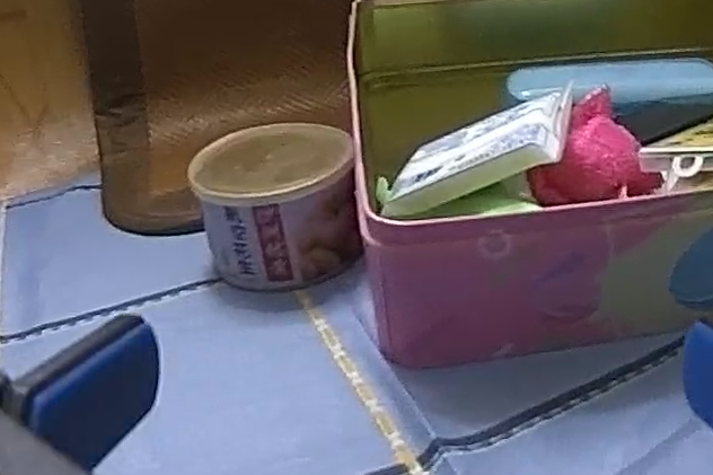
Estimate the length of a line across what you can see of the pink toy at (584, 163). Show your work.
Physical size ≈ 5.8 cm
Edge pixels: (532, 195), (633, 135)
Size in the image = √((633 − 532)² + (195 − 135)²) = 117 px
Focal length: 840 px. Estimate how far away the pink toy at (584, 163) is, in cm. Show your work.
Depth = focal length × physical size ÷ size in the image = 840 × 5.8 ÷ 117 = 41.6 cm
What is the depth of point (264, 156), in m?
0.422
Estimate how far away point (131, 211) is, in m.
0.487
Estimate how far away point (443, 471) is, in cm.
29.0
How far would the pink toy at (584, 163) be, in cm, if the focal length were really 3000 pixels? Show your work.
Depth = focal length × physical size ÷ size in the image = 3000 × 5.8 ÷ 117 = 148.7 cm
